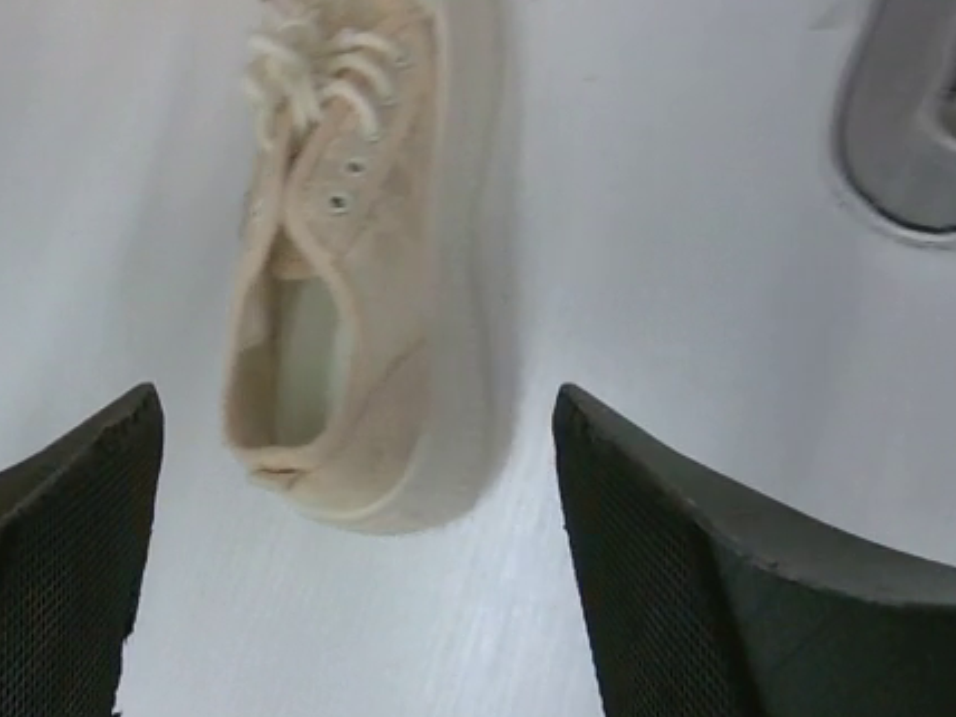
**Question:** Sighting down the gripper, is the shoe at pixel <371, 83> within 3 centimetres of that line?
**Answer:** No.

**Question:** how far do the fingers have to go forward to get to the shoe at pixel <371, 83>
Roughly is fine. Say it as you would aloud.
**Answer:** Seventeen centimetres.

